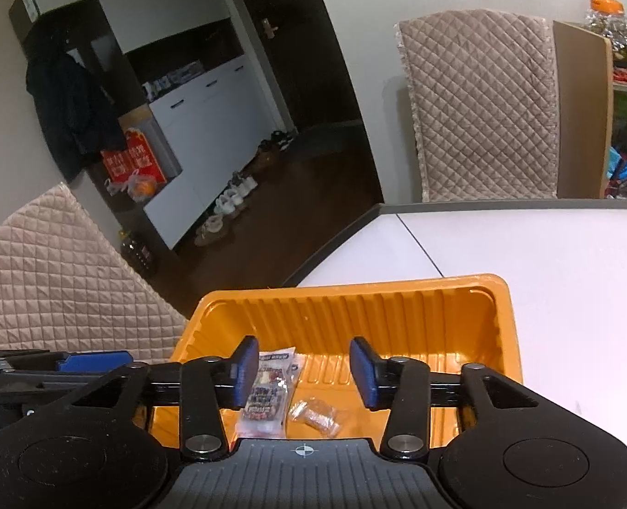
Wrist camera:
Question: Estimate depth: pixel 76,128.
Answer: ~148.3 cm

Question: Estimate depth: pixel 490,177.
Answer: ~92.5 cm

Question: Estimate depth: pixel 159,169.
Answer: ~193.9 cm

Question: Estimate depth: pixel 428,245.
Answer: ~38.4 cm

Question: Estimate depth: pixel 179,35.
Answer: ~194.0 cm

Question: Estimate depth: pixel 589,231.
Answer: ~30.8 cm

